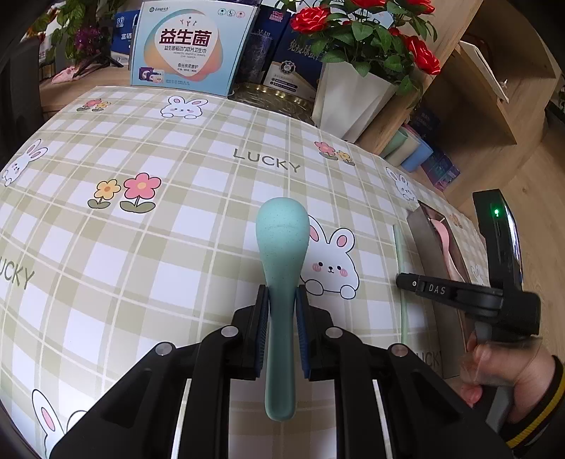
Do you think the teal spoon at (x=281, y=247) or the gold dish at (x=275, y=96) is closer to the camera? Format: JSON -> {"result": "teal spoon"}
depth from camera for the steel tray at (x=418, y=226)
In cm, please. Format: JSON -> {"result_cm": 30.2}
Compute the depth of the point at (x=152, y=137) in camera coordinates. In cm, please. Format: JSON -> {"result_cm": 22.8}
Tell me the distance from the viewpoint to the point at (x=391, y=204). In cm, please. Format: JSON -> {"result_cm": 33.9}
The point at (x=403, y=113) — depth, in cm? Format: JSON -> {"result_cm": 34.7}
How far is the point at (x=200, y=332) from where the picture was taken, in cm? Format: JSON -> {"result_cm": 13.6}
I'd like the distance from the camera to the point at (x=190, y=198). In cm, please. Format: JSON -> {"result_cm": 19.8}
